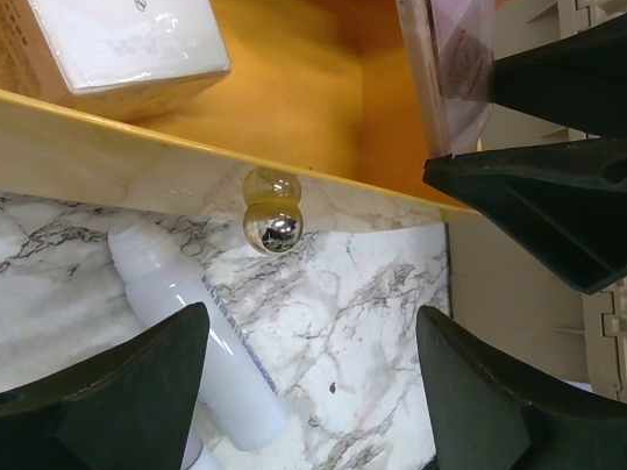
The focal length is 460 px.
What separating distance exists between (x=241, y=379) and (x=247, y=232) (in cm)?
13.4

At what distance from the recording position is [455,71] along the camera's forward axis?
0.520ft

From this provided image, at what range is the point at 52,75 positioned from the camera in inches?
4.74

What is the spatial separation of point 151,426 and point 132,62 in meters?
0.097

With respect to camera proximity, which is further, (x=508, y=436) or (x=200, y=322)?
(x=200, y=322)

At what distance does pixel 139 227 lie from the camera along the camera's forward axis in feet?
0.816

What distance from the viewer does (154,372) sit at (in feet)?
0.339

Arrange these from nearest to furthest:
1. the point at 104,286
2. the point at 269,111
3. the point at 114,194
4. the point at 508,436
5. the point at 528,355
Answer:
the point at 508,436
the point at 114,194
the point at 269,111
the point at 104,286
the point at 528,355

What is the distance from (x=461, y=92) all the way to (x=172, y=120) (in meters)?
0.115

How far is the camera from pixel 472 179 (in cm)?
17.4

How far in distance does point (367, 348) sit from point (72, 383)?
0.357 metres

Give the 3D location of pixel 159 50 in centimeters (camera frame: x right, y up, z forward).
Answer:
(-4.5, 5.4, 13.8)

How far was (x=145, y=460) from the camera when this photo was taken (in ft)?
0.322

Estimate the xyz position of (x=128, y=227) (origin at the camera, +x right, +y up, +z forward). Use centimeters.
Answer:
(-9.9, 0.4, 24.8)

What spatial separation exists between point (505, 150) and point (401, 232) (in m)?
0.321

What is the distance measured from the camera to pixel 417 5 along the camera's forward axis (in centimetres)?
12.7

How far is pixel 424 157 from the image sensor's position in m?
0.247

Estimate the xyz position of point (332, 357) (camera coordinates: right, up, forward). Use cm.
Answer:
(1.6, -10.5, 38.7)

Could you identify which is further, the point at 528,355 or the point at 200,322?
the point at 528,355

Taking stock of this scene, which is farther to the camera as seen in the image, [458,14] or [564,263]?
[564,263]

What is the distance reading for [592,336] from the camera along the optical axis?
39.7 cm

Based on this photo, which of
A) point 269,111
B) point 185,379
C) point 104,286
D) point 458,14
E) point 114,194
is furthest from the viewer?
point 104,286

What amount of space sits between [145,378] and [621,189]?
0.132 m
